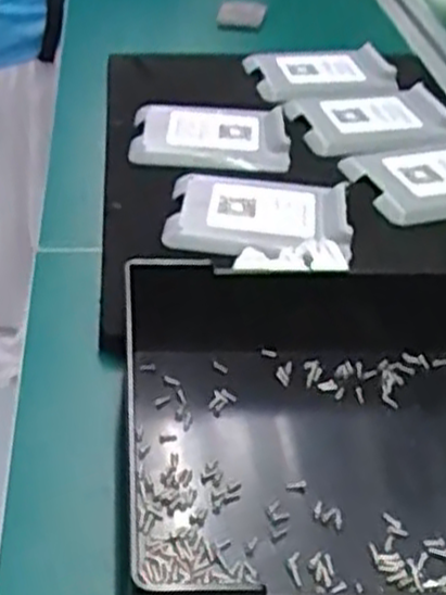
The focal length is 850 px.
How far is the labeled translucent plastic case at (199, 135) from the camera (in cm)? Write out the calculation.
Endpoints: (130, 142), (290, 145)
Real size ≈ 10.5 cm
Size in the image = sqrt((290 - 130)^2 + (145 - 142)^2) = 160 px
Depth = focal length * real size / size in the image = 850 * 10.5 / 160 = 55.8 cm
